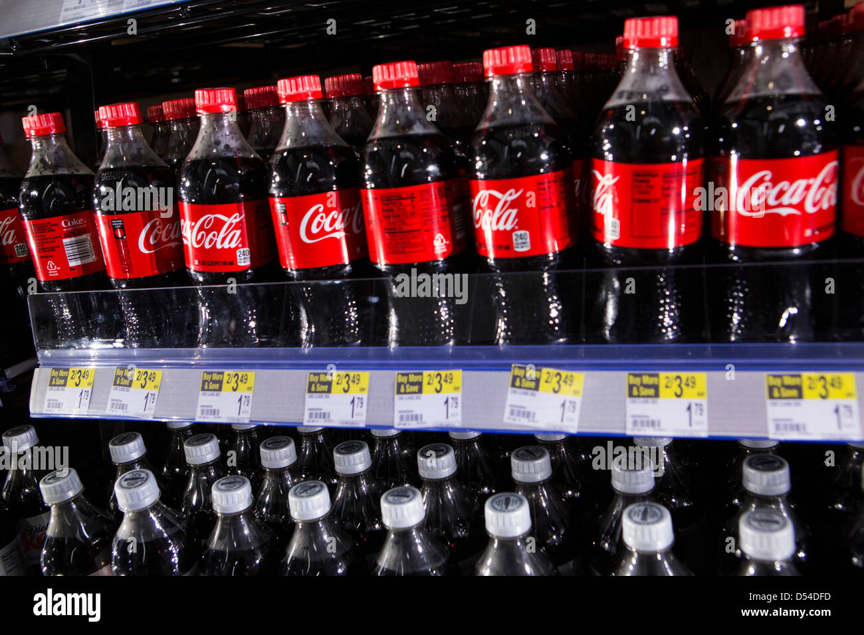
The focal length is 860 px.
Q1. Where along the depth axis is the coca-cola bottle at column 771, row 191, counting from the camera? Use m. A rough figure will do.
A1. It's 0.50 metres away.

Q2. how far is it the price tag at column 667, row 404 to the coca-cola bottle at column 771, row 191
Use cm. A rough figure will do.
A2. Best guess: 14 centimetres.

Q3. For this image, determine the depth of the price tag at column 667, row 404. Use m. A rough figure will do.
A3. The depth is 0.51 metres.

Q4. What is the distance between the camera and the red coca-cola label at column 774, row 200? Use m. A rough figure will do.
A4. Approximately 0.50 metres.

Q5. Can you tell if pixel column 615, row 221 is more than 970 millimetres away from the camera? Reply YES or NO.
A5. NO

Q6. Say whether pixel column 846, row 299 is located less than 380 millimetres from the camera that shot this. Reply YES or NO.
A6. NO

